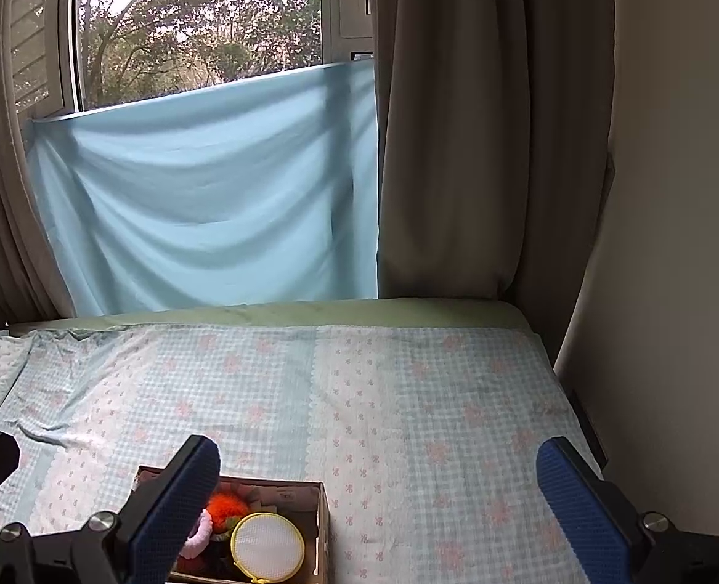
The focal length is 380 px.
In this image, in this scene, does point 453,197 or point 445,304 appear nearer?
point 453,197

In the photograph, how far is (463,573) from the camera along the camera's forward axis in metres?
0.422

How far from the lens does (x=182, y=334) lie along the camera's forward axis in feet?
2.985

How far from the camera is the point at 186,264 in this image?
1.192m

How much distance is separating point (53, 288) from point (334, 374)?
3.582ft

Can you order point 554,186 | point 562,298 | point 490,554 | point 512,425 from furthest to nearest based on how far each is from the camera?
point 562,298 > point 554,186 > point 512,425 > point 490,554

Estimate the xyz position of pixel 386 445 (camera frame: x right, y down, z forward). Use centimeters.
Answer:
(4.8, 27.5, 63.6)

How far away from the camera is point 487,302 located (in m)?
0.994

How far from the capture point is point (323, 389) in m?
0.756

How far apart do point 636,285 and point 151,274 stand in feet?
4.781

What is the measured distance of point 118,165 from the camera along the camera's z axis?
997 mm

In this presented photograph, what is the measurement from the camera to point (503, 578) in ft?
1.317

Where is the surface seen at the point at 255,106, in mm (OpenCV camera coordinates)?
(-295, -531, 947)

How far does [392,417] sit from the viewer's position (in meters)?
0.688

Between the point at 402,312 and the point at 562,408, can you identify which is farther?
the point at 402,312

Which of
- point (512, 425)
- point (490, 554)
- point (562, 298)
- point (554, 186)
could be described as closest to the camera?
point (490, 554)

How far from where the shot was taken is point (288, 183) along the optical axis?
1.072 meters

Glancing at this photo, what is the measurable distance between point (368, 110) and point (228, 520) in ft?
3.292

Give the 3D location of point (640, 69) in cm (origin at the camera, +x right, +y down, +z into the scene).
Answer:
(59.0, -50.9, 53.7)

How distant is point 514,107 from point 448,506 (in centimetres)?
81.8

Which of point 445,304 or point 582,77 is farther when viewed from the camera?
point 445,304

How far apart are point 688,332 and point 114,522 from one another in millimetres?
793

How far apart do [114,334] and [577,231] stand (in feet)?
4.243
